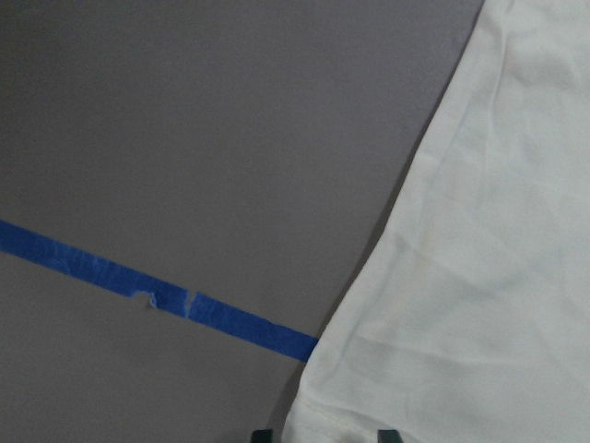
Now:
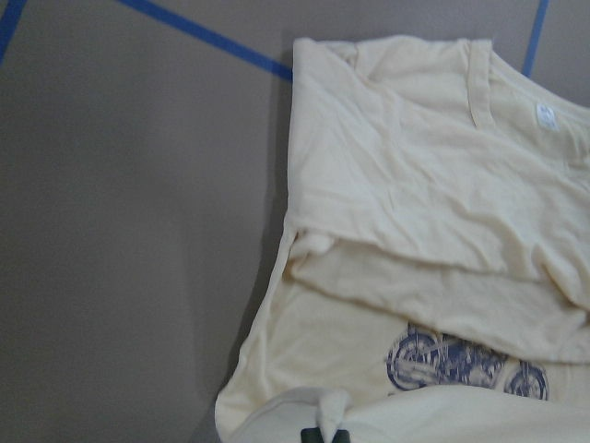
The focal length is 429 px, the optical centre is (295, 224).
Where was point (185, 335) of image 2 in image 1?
out of view
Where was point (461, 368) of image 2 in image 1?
out of view
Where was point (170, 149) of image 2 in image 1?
out of view
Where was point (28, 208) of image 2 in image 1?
out of view
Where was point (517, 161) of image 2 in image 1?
out of view
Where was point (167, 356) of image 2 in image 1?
out of view
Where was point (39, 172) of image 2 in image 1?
out of view
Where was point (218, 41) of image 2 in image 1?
out of view
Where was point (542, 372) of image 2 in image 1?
out of view
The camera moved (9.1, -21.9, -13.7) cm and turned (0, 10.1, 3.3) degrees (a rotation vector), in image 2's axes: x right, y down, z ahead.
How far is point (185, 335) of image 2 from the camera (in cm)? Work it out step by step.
In image 1: out of view, so can't triangulate
Depth by eye ~ 31.2 cm
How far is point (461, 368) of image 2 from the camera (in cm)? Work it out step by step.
In image 1: out of view, so can't triangulate
Depth by eye ~ 37.3 cm
